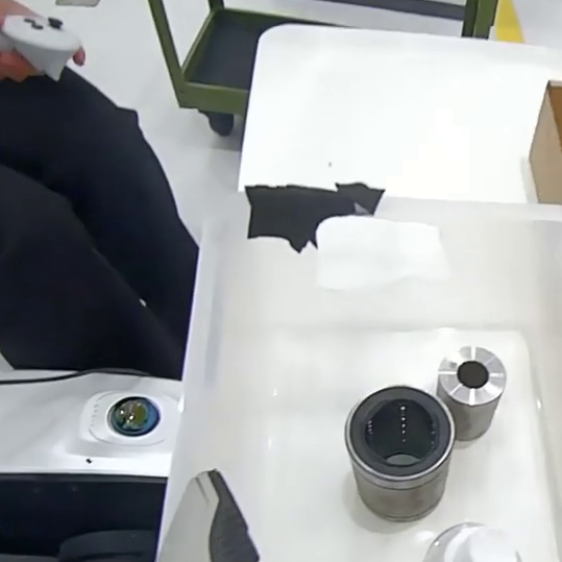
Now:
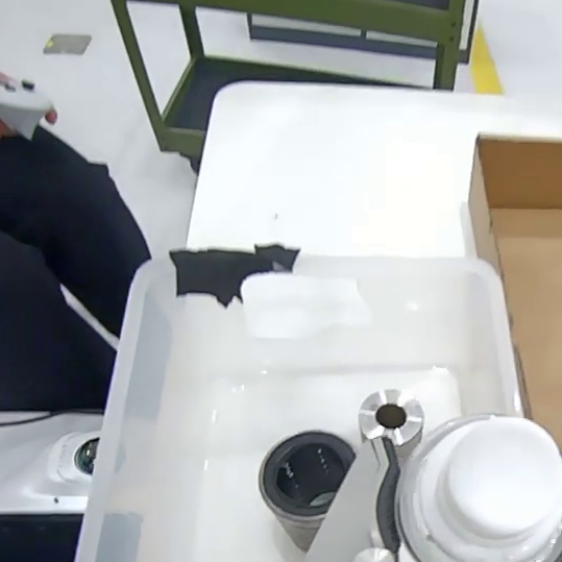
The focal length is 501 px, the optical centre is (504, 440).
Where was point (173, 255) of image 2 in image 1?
[249, 191]
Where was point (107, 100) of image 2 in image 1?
[122, 54]
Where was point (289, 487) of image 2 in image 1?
[371, 445]
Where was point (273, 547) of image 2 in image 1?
[344, 511]
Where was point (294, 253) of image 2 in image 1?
[378, 194]
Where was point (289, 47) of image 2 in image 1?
[307, 2]
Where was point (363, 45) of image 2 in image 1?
[385, 2]
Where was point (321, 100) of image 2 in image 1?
[371, 45]
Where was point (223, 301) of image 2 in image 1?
[296, 246]
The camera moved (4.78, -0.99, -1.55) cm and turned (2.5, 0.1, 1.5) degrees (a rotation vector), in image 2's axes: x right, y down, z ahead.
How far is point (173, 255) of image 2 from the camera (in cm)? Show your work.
In image 1: (249, 191)
Lens distortion: too large to triangulate
Depth ≈ 26.1 cm
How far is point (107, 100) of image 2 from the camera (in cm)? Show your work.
In image 1: (122, 54)
Lens distortion: too large to triangulate
Depth ≈ 130.6 cm
